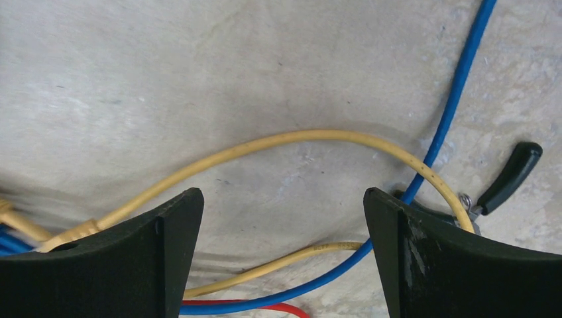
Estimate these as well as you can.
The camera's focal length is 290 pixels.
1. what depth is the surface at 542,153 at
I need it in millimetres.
184 millimetres
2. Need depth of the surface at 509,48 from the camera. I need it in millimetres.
160 millimetres
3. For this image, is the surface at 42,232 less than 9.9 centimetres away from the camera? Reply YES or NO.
NO
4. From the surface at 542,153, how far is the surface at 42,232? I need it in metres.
0.304 metres
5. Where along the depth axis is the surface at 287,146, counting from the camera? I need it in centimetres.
16.8 centimetres
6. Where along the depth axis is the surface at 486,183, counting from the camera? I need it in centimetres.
20.6 centimetres
